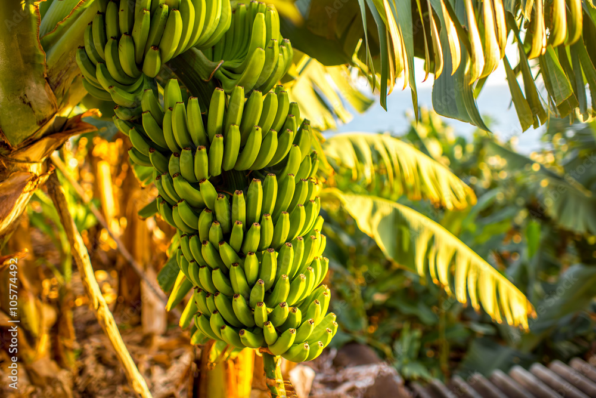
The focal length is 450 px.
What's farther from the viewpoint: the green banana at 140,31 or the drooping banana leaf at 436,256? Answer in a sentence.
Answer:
The drooping banana leaf, it's more distant.
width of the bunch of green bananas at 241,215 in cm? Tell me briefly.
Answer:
Probably around 39.2 cm.
